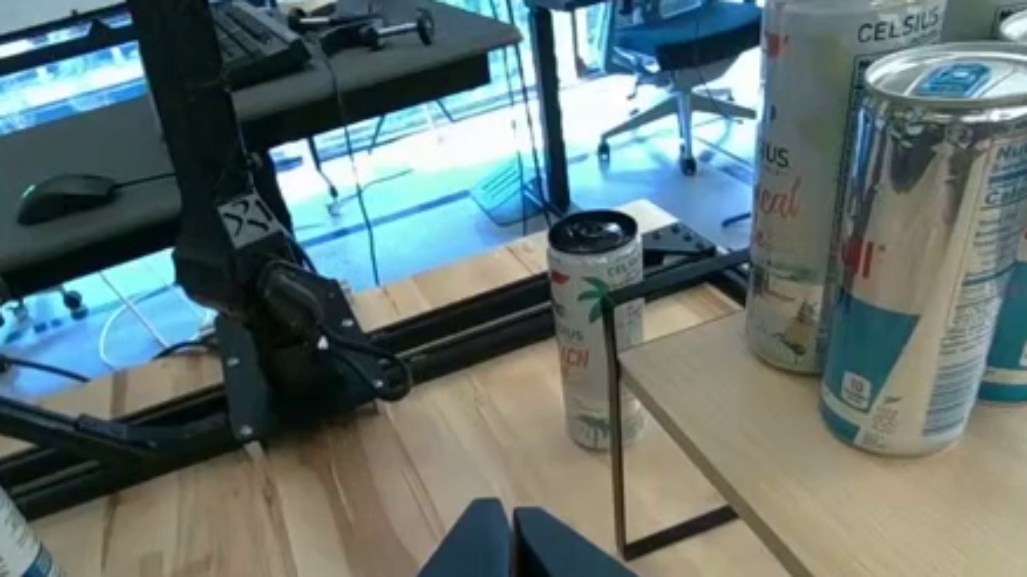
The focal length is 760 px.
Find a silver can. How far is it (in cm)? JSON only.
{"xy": [957, 111], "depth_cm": 21.5}
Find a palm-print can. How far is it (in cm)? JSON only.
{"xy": [592, 238], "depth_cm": 45.3}
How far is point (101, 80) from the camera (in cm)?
294.9
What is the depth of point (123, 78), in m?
2.99
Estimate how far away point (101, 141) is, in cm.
114.3
